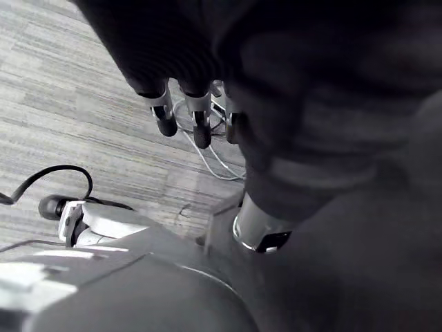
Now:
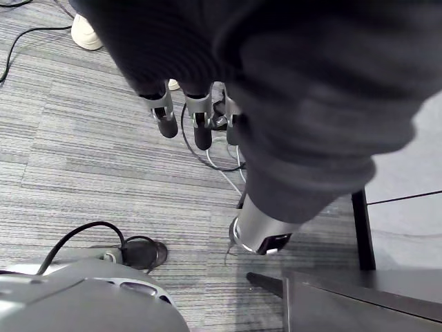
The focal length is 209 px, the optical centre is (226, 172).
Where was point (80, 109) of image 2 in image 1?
[49, 51]
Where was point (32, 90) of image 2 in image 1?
[7, 28]
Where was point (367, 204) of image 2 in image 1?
hidden
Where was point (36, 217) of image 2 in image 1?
out of view
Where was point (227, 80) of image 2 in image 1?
on the gripper
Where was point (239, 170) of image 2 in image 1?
hidden
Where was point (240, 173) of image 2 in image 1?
hidden
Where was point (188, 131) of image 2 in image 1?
hidden
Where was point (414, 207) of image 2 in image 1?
hidden
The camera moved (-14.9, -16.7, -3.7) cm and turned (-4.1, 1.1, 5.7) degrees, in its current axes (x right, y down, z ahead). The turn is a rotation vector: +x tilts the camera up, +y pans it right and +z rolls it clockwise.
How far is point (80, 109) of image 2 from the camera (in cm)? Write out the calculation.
In image 1: (49, 51)
Lens distortion: small
Corrected for the turn = (49, 51) rotated by (4.1, -1.1, -5.7) degrees = (21, 48)
Disparity in y = 48 - 109 = -61 px
Pixels from centre = 48 - 172 = -124 px
Depth = (focal length * move down - pixels from centre * move ahead) / disparity = (209 * (-16.7) - (-124) * (-3.7)) / (-61) = (-3490.3 - 458.8) / (-61) = -3949.1 / (-61) = 64.7 cm
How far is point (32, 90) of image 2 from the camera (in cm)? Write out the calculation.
In image 1: (7, 28)
Lens distortion: too large to triangulate
Depth ~ 60.6 cm
